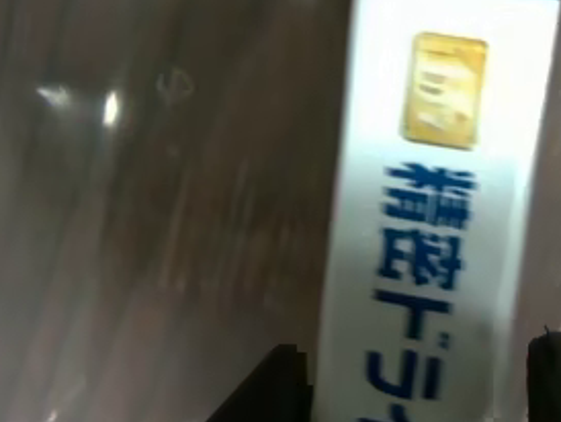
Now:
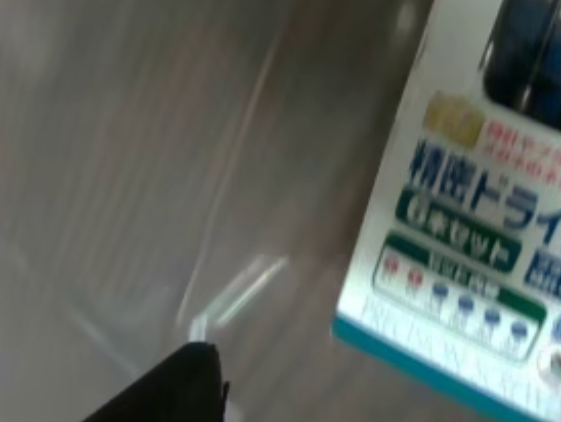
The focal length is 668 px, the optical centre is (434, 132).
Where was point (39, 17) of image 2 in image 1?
out of view
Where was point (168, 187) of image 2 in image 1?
out of view
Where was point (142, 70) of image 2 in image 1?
out of view
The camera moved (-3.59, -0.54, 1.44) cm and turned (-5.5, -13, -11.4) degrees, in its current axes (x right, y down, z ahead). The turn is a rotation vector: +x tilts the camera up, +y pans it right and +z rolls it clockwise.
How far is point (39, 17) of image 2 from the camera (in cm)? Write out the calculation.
In image 1: out of view, so can't triangulate
Depth ≈ 19.9 cm
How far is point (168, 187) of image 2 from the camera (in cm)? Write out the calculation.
In image 1: out of view, so can't triangulate
Depth ≈ 19.7 cm
